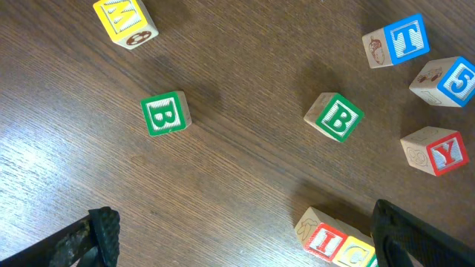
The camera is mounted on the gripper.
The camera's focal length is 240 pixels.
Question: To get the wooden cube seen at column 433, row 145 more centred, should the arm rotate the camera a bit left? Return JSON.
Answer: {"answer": "no"}

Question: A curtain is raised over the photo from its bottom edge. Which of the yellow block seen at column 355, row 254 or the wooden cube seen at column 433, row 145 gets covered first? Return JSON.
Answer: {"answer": "the yellow block"}

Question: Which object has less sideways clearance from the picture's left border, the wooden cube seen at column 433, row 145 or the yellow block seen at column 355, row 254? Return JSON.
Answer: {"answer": "the yellow block"}

